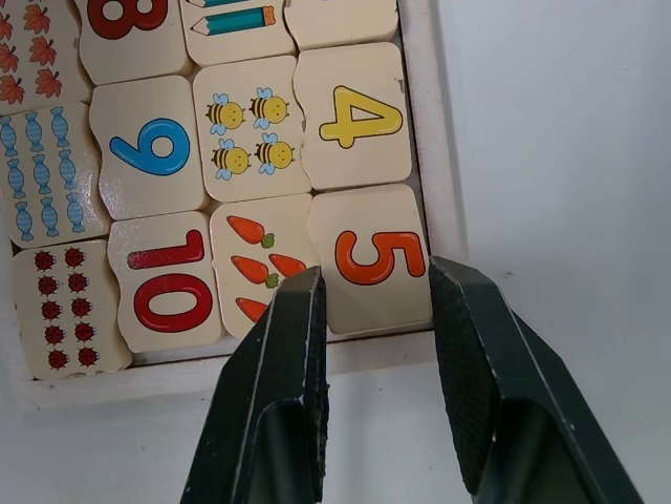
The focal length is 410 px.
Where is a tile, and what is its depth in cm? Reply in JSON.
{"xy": [350, 88], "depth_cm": 10.9}
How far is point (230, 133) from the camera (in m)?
0.111
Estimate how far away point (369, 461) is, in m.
0.117
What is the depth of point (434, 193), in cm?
11.2
